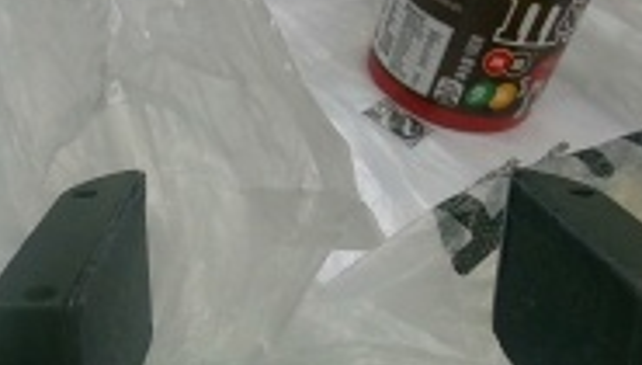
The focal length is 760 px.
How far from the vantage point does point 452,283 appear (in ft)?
0.48

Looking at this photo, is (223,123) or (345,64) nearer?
(223,123)

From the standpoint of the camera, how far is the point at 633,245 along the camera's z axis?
0.09 m

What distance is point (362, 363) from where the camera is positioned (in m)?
0.12

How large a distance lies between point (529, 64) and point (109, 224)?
19.4cm

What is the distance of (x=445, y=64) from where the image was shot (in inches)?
9.99

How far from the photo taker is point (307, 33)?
296 mm

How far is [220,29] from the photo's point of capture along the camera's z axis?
12.1 cm

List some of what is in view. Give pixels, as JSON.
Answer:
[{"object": "plastic bag", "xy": [64, 95]}]

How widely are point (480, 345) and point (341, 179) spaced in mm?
48

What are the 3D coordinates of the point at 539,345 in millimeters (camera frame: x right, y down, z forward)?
(28, 21, 97)

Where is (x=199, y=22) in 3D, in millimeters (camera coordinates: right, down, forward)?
(-19, -25, 119)

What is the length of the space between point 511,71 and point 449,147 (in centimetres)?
3.2

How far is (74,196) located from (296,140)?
0.135ft

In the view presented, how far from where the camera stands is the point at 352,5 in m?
0.32

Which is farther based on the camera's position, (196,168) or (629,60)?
(629,60)

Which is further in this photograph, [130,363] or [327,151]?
[327,151]

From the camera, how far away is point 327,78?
27.5 cm
